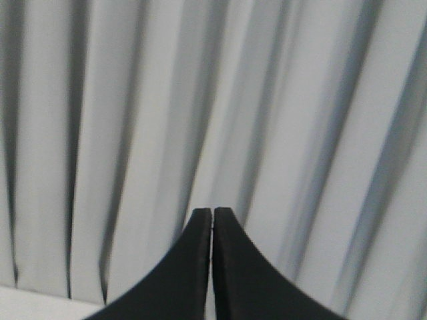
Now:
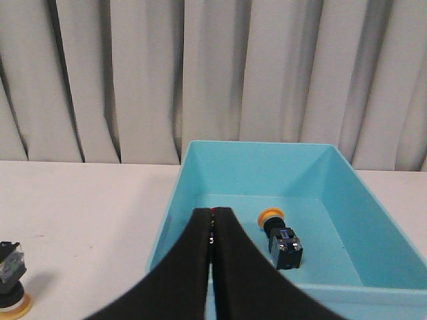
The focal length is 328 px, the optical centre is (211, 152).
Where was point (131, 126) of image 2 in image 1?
[121, 275]
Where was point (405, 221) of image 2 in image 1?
out of view
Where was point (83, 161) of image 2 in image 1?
[69, 296]
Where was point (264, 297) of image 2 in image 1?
on the gripper
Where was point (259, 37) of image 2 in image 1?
[254, 222]
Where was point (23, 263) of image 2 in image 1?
out of view
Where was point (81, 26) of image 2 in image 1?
[94, 188]
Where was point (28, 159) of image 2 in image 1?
[15, 286]
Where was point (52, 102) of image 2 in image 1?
[51, 243]
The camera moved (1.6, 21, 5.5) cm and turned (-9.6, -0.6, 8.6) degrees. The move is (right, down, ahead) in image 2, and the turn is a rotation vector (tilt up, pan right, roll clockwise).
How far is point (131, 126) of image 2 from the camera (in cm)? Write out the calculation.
Match in image 1: (121, 275)
Lens distortion: small
Corrected for the turn = (121, 275) rotated by (9.6, 0.6, -8.6) degrees = (143, 226)
Parallax in y = 226 - 126 = 100 px
Pixels from centre = 226 - 152 = 74 px
Depth = (focal length · move down - pixels from centre · move ahead) / parallax = (328 · 21 - 74 · 5.5) / 100 = (6888 - 407) / 100 = 6481 / 100 = 64.8 cm
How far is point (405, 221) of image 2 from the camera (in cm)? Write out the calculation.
Match in image 1: out of view, so can't triangulate
Depth by eye ≈ 53.0 cm
